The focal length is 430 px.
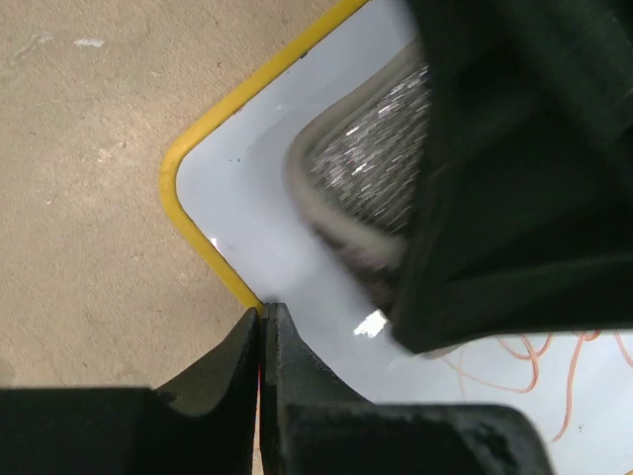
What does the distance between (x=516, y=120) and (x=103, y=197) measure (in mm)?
128

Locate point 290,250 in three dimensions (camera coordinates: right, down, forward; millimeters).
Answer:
(-9, 5, 148)

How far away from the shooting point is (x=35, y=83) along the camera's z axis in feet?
0.436

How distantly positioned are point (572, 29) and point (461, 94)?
0.018 metres

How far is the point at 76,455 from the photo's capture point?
29mm

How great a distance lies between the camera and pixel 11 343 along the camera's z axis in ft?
0.498

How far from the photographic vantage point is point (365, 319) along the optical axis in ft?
0.511

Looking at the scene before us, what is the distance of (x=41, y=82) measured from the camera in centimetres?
13.3

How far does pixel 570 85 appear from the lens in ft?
0.209

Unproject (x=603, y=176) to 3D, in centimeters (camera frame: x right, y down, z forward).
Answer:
(4.9, -1.0, 7.5)

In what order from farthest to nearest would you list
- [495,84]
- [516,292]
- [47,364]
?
[47,364], [516,292], [495,84]

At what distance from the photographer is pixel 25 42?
130 mm

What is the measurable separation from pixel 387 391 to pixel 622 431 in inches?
3.74

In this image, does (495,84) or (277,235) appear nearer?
(495,84)

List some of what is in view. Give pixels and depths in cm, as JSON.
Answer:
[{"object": "whiteboard", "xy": [260, 198], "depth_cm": 14.4}]

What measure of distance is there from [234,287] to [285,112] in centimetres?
6.3

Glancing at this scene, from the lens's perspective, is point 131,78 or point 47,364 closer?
point 131,78

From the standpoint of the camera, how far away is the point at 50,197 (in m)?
0.141
